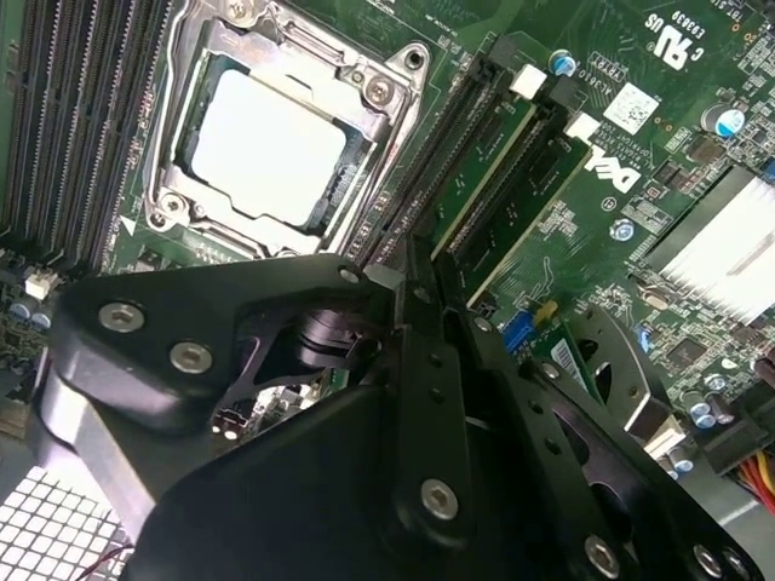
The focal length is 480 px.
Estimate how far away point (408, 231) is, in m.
0.175
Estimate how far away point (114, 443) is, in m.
0.066
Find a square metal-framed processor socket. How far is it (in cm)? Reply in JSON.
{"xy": [288, 124], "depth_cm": 15.2}
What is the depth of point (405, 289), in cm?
12.6
